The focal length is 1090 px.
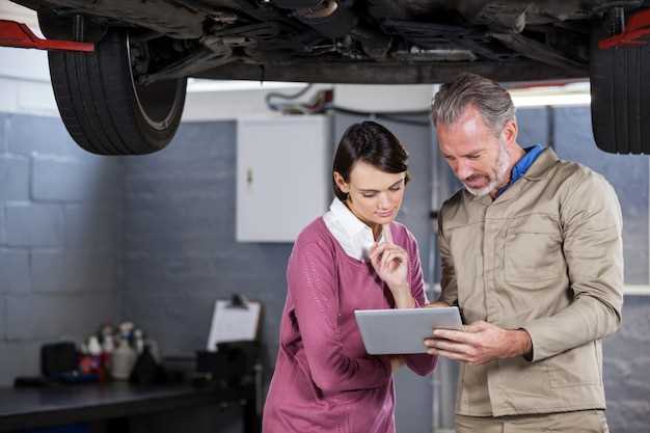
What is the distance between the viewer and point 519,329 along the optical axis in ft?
7.89

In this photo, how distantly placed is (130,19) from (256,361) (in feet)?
11.7

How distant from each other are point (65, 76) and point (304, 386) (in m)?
1.15

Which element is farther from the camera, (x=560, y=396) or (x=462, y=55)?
(x=462, y=55)

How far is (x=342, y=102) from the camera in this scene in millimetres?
5980

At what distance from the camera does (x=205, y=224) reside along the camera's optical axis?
6.45 meters

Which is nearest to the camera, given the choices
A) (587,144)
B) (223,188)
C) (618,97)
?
(618,97)

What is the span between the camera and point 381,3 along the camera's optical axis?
2834 millimetres

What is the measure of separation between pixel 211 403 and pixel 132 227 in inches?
54.1

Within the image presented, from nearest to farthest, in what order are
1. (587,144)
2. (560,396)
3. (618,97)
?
(560,396) < (618,97) < (587,144)

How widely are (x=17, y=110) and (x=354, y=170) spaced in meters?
3.45

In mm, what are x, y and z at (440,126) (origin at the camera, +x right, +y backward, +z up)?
(274, -2572, 214)

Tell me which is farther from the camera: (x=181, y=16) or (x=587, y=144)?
(x=587, y=144)

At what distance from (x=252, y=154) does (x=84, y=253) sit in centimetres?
114

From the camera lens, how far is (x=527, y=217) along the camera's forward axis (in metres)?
2.52

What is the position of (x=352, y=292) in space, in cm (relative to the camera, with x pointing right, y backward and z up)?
(7, -281, -20)

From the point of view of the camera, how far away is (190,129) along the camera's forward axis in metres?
6.45

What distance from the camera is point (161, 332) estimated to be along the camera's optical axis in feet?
21.4

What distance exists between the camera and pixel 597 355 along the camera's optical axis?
2547 millimetres

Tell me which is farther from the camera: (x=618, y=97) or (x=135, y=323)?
(x=135, y=323)

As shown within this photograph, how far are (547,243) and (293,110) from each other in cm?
372

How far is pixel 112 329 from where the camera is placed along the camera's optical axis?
6.41 m

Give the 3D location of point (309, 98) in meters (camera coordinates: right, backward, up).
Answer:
(-0.09, -6.17, 0.67)
